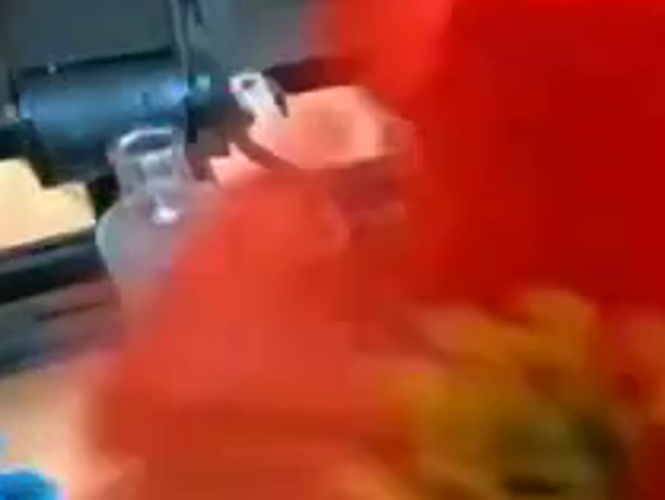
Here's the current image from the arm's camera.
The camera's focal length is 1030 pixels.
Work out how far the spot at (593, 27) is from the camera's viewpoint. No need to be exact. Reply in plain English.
The depth is 7 cm.

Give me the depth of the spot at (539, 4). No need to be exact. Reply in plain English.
The camera is 7 cm from the spot at (539, 4).

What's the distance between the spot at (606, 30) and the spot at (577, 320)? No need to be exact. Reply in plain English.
Just about 2 cm.

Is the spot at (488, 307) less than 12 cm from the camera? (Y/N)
Y

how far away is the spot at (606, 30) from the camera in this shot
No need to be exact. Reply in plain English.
About 7 cm from the camera.

